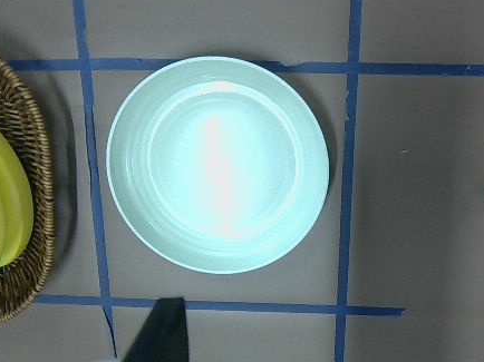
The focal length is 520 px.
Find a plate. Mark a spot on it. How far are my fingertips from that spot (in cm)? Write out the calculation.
Where the fingertips would meet: pixel (342, 309), depth ≈ 15.9 cm
Plate: pixel (218, 154), depth ≈ 47.4 cm
Forward = object depth - fingertip depth = 47.4 - 15.9 = 31.5 cm
Right of the fingertips ≈ -9.0 cm
Down from the fingertips ≈ -6.5 cm
Straight-line distance = √(forward² + right² + down²) = √(31.5² + (-9.0)² + (-6.5)²) = 33.4 cm
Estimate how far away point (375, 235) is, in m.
0.496
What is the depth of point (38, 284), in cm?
48.3
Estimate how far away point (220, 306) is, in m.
0.523
